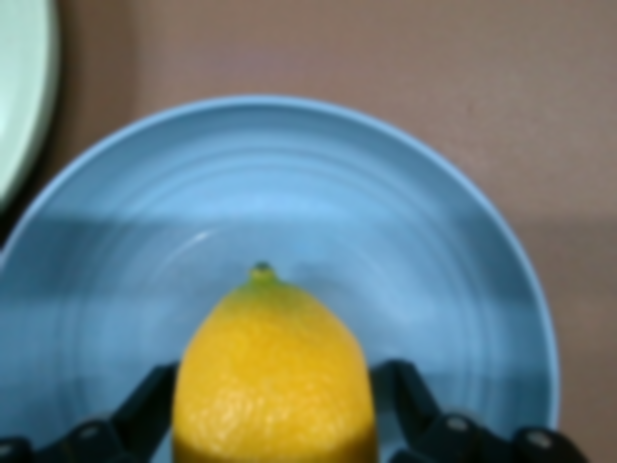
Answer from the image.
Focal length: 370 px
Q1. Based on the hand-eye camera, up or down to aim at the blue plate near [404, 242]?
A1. Up.

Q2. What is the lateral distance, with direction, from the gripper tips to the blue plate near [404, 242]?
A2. 4 cm to the right.

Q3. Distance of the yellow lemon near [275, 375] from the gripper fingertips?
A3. 8 cm.

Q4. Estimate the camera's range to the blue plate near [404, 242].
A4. 13 cm.

